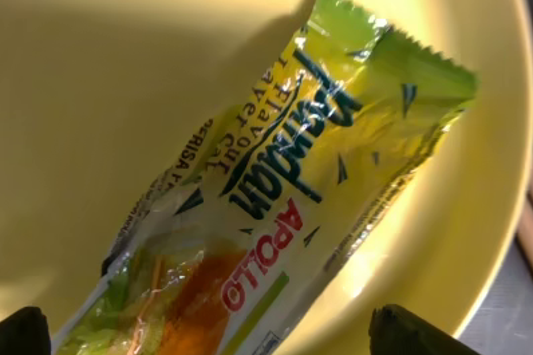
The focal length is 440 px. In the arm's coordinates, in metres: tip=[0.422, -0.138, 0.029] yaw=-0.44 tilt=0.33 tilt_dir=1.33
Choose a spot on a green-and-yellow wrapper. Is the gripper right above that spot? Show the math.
Green-and-yellow wrapper: pixel (252, 220)
Where the gripper would land: (207, 300)
Error right in the picture ≈ 0.010 m
Error up in the picture ≈ 0.020 m
Picture right, in the arm's axes = (cos(yaw), sin(yaw)) = (cos(-0.44), sin(-0.44)) = (0.905, -0.426)
Picture up, in the arm's axes = (-sin(yaw), cos(yaw)) = (0.426, 0.905)
Move = error right * picture right + error up * picture up = 0.010 * (0.905, -0.426) + 0.020 * (0.426, 0.905) = (0.018, 0.014) m
New position = tip + move = (0.422, -0.138) + (0.018, 0.014) = (0.440, -0.124) m
Length of the move = sqrt(0.018^2 + 0.014^2) = 0.023 m
Lined up (within 0.02 m)? 0.023 >= 0.02, so no
